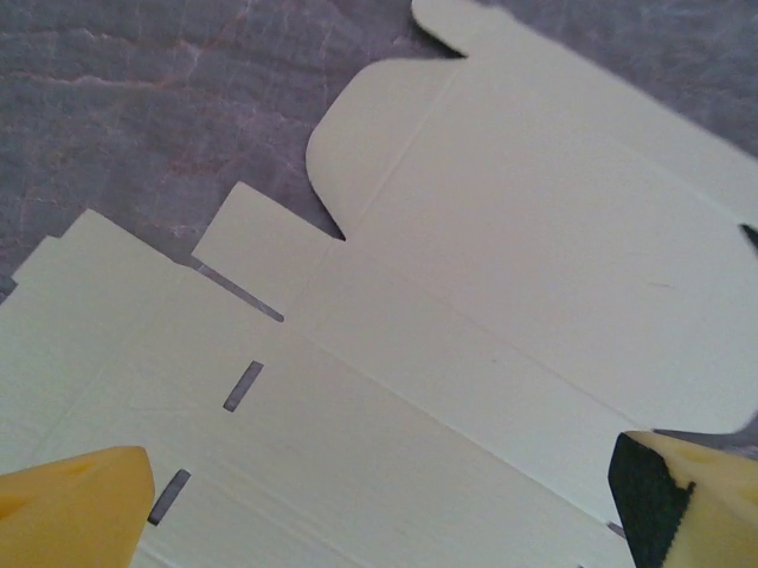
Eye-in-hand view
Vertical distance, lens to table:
18 cm
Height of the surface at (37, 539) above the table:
11 cm
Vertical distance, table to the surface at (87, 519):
10 cm
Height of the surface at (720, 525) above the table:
12 cm
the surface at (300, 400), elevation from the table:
0 cm
